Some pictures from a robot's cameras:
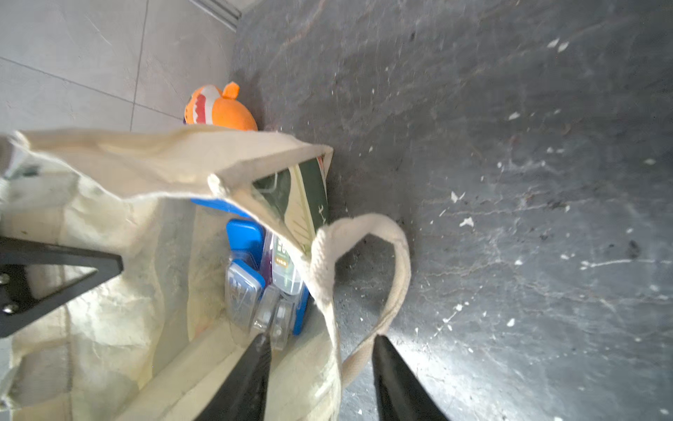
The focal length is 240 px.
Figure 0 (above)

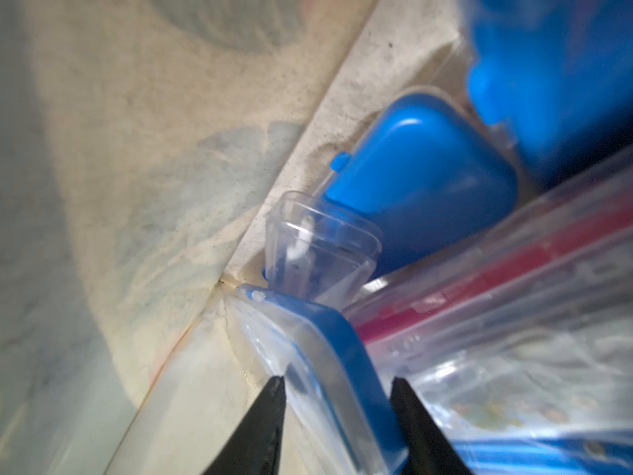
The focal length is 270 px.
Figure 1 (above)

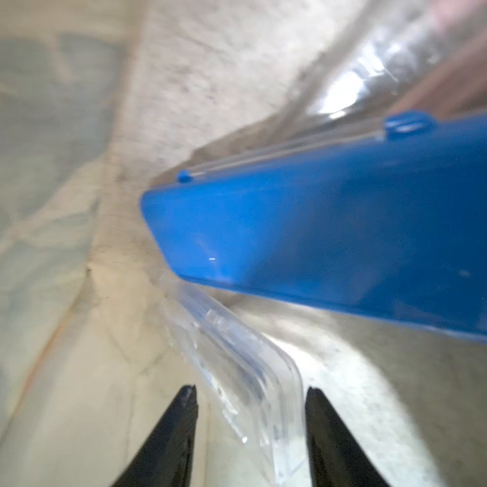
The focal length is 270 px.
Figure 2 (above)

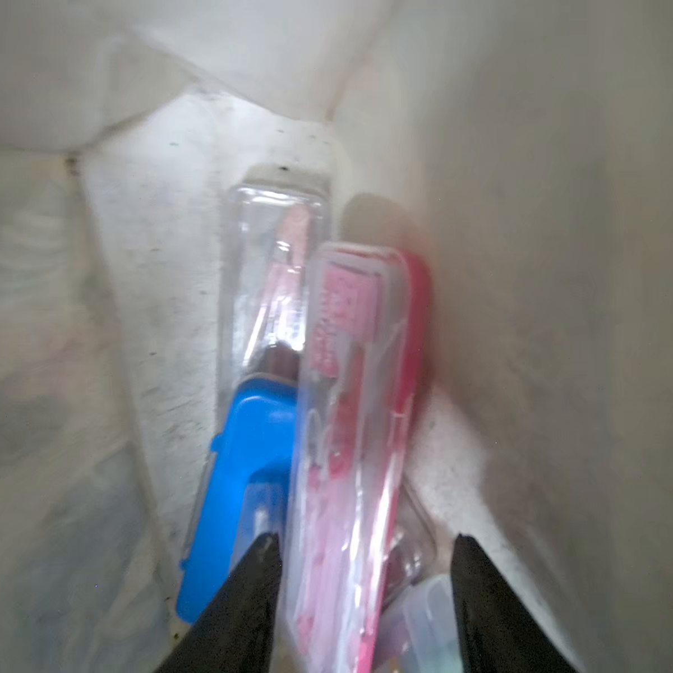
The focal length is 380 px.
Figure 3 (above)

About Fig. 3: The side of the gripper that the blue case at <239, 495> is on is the left.
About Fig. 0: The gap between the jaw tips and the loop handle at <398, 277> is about 15.2 cm.
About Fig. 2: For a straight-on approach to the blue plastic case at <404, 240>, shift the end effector 3.5 cm to the right and 5.9 cm up.
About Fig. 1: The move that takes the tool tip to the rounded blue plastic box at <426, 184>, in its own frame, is 2.5 cm to the right, 6.5 cm up and 1.8 cm forward.
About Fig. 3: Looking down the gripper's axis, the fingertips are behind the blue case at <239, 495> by 5.5 cm.
